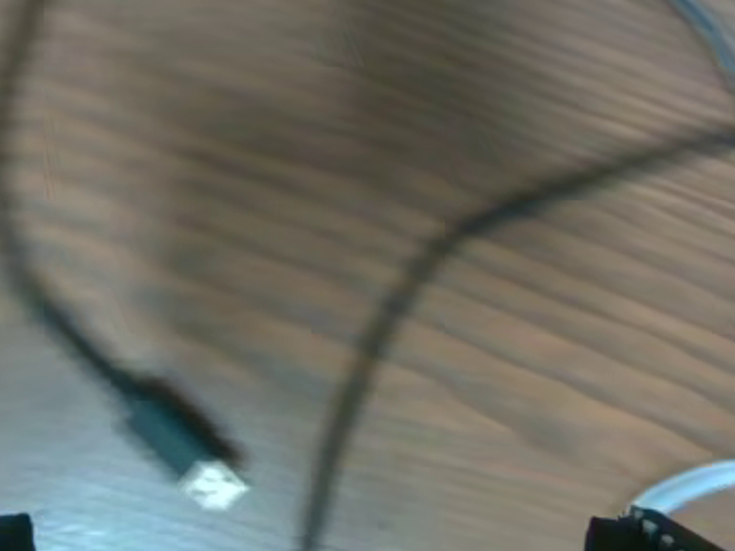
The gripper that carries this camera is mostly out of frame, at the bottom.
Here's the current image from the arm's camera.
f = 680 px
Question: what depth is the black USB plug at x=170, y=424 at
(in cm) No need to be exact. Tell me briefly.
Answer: Maybe 20 cm.

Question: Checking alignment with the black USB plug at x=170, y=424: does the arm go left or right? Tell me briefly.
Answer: Easy: left.

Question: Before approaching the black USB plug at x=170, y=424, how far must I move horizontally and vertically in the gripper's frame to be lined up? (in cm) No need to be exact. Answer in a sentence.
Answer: Go 4 cm to the left and 5 cm down.

